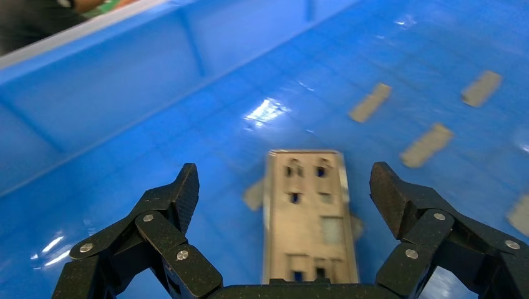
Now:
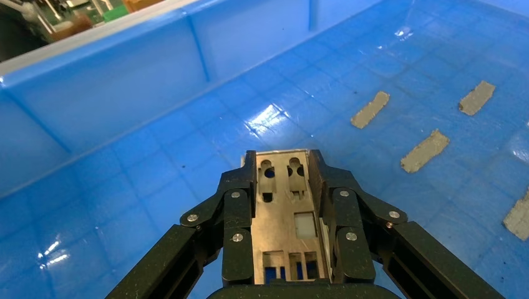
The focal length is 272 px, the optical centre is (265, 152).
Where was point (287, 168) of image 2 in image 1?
moved
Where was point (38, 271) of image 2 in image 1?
[33, 274]
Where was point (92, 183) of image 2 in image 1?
[87, 183]
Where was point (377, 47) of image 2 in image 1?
[378, 36]
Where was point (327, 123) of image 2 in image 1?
[326, 118]
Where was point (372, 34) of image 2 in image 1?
[373, 24]
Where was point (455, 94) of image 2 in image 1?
[458, 85]
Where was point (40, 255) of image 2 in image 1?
[35, 257]
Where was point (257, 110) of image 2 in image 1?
[254, 105]
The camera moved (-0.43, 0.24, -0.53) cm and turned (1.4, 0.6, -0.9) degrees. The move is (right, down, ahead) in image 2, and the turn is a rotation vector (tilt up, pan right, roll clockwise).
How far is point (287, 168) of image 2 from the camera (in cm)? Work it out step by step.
In image 1: it moved, so can't triangulate
Depth by eye ≈ 17.2 cm
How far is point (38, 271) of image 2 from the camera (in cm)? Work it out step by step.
In image 1: (33, 274)
Lens distortion: small
Corrected for the turn = (33, 274) rotated by (-1.4, -0.6, 0.9) degrees = (23, 279)
Parallax in x = 23 − 38 = -15 px
Pixels from centre = 23 − 265 = -242 px
Depth = (focal length × move right − pixels from centre × move ahead) ÷ parallax = (272 × (-0.43) − (-242) × (-0.53)) ÷ (-15) = (-116.96 − 128.26) ÷ (-15) = -245.22 ÷ (-15) = 16.3 cm
